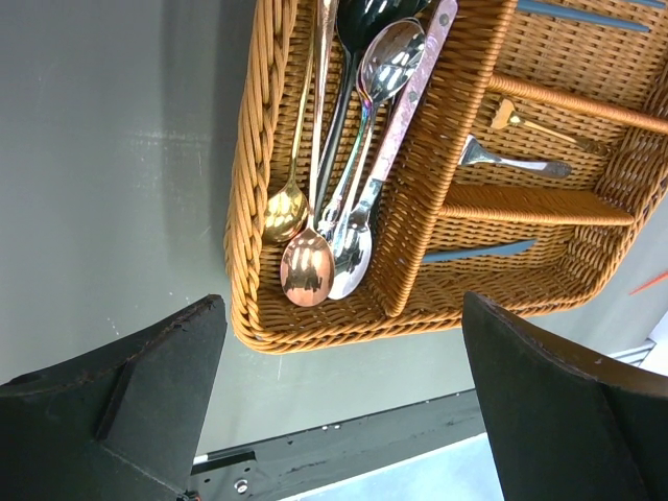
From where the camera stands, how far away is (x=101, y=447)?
0.244 feet

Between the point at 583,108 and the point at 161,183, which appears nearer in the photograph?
the point at 161,183

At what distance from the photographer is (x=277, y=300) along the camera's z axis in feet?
0.976

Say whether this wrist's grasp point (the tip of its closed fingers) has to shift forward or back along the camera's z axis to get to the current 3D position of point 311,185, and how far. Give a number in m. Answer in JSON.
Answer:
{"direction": "forward", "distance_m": 0.116}

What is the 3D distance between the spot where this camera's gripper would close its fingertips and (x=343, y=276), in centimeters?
14.7

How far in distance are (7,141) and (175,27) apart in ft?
0.333

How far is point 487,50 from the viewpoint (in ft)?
0.732

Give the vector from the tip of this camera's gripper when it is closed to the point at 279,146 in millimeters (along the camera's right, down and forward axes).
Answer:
(-38, -84, 103)

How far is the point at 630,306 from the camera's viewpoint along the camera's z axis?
0.655 m

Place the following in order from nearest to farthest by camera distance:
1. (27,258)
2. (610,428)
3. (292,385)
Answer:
(610,428), (27,258), (292,385)

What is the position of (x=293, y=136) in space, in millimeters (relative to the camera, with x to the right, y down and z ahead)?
(-28, -71, 251)

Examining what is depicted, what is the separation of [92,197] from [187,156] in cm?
5.8

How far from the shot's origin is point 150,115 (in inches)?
8.74

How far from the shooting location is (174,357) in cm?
10.5

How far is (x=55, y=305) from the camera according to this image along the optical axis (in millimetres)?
254

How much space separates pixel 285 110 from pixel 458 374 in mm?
415

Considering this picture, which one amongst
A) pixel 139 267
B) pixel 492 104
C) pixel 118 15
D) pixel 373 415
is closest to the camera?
pixel 118 15

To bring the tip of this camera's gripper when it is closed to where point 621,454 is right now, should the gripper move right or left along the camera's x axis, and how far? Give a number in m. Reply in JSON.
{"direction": "right", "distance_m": 0.043}

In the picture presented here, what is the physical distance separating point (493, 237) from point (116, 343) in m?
0.361

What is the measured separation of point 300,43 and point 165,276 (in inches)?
6.76

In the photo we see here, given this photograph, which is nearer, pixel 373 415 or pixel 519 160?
pixel 519 160

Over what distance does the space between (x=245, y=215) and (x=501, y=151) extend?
0.768 feet

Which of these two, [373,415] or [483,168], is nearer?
[483,168]

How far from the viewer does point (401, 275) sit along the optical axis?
0.970ft

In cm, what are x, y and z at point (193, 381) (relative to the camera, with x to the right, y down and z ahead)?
(-4.3, 3.8, 11.8)

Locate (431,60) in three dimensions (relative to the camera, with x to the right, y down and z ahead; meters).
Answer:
(0.056, -0.116, 0.247)

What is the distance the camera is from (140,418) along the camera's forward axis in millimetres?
88
